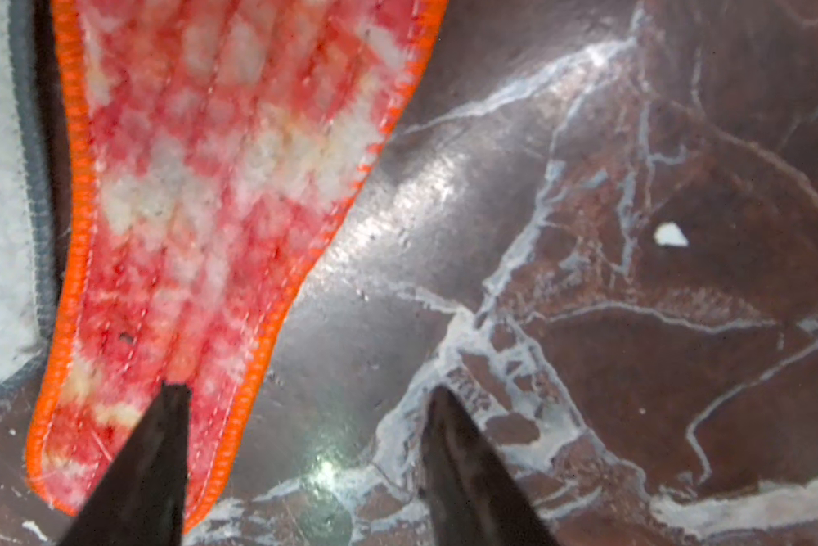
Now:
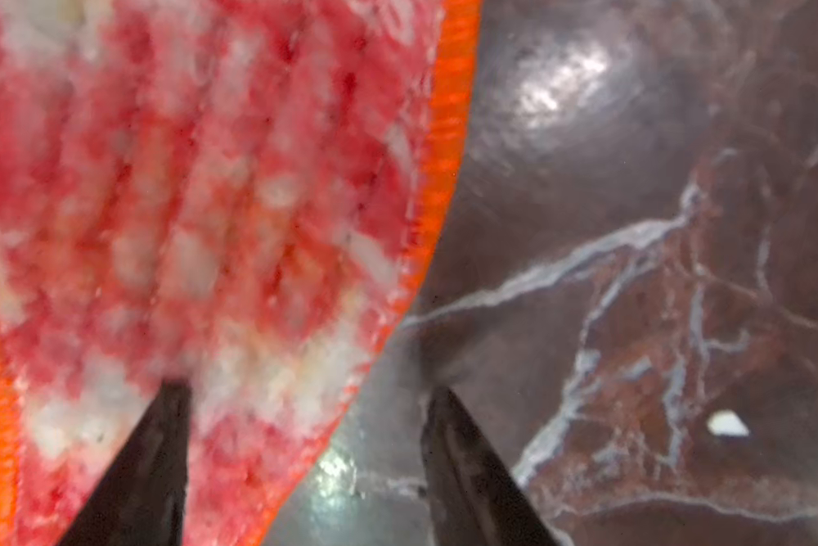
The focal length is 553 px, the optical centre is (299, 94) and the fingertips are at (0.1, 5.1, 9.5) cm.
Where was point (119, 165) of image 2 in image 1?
out of view
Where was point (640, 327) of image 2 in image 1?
[599, 140]
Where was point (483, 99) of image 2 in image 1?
out of view
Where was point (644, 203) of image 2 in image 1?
[601, 25]
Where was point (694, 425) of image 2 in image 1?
[642, 235]
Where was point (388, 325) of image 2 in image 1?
[396, 108]
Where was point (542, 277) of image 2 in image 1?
[520, 90]
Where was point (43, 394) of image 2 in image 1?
[118, 171]
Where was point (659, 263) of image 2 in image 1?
[614, 80]
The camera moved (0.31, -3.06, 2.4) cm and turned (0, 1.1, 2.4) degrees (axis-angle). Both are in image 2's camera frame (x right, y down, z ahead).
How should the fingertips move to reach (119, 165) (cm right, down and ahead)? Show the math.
Same point in image 1: out of view, so can't triangulate
Depth ~ 7.7 cm
Right of the camera = (x - centre x) * depth / focal length = (119 - 299) * 7.7 / 553 = -2.5 cm
Down from the camera = (y - centre y) * depth / focal length = (165 - 94) * 7.7 / 553 = 1.0 cm
Offset = (right, down, depth) - fingertips = (-2.5, 1.0, 7.7) - (0.1, 5.1, 9.5) = (-2.6, -4.1, -1.8) cm
Between the fingers? no
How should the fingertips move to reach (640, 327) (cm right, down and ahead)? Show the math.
Same point in image 1: (599, 140)
Lens distortion: small
With the camera's turn undone = (599, 140) rotated by (0, -1.1, -2.4) degrees = (587, 127)
Parallax in y = 127 - 327 = -200 px
Pixels from centre = 127 - 94 = 33 px
Depth = (focal length * move down - pixels from centre * move ahead) / parallax = (553 * (-3.06) - 33 * 2.4) / (-200) = (-1692.18 - 79.2) / (-200) = -1771.38 / (-200) = 8.9 cm
Right of the camera ~ 5.5 cm
Down from the camera ~ 3.5 cm
Offset = (right, down, depth) - fingertips = (5.5, 3.5, 8.9) - (0.1, 5.1, 9.5) = (5.4, -1.6, -0.6) cm
Between the fingers? no
